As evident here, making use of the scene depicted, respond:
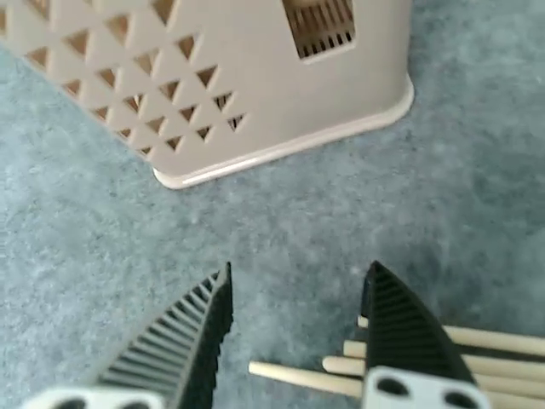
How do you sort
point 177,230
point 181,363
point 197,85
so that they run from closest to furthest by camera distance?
point 181,363 → point 197,85 → point 177,230

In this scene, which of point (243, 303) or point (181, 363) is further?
point (243, 303)

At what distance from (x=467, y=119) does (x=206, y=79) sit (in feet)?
0.356

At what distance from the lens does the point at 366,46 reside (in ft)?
0.443

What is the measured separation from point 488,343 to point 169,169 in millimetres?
148

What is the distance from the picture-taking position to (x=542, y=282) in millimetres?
135

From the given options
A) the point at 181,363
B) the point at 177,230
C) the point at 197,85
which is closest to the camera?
the point at 181,363

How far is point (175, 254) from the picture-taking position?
18.2 centimetres

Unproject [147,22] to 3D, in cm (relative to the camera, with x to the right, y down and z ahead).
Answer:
(-3.6, -5.5, 11.4)

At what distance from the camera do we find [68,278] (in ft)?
0.649

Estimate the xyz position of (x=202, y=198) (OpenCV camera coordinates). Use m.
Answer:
(-0.034, -0.005, 0.188)

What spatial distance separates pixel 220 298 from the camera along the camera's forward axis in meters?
0.111

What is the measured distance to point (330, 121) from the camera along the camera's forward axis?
169 millimetres

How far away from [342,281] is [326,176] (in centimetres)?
4.7

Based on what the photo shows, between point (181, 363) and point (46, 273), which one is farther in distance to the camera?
point (46, 273)

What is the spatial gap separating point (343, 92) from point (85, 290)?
15.4 centimetres

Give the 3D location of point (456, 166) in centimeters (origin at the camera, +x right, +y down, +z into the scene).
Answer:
(7.5, -1.7, 15.6)

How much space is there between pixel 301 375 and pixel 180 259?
0.247 ft

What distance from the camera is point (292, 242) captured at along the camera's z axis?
166 millimetres

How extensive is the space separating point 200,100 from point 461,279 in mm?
117

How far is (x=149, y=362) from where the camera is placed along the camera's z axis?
0.277 feet

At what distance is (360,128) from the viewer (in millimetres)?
170
